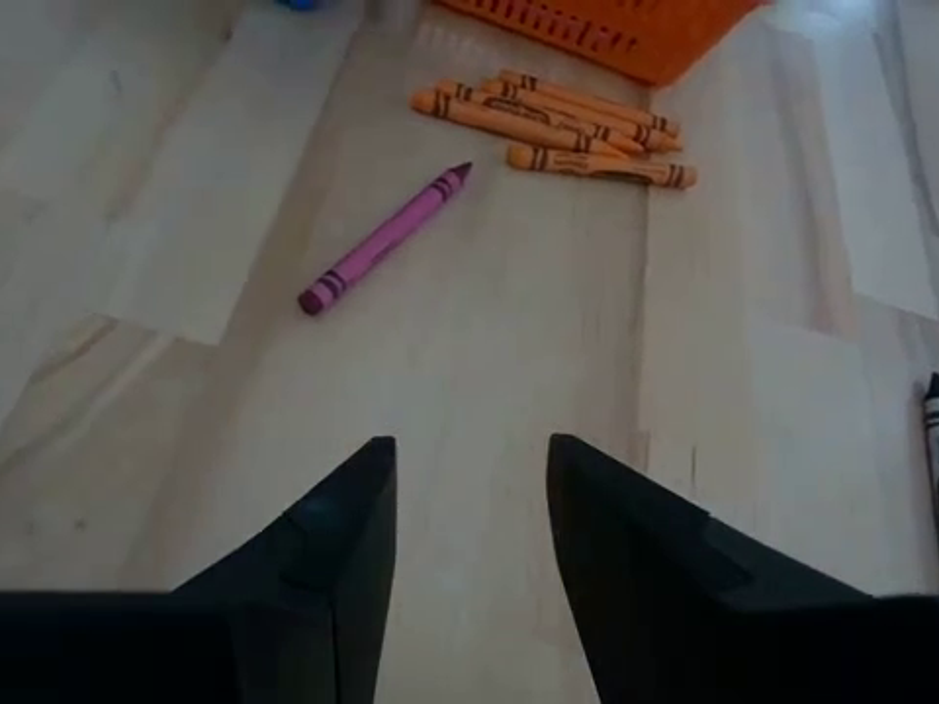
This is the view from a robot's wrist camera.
The answer for where the orange crayon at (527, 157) is vertically in the image relative to the orange basket at (644, 38) is down.
In image coordinates, the gripper lies on the following side of the orange basket at (644, 38): left.
Looking at the gripper, you'd find the orange crayon off to the right in this shot.
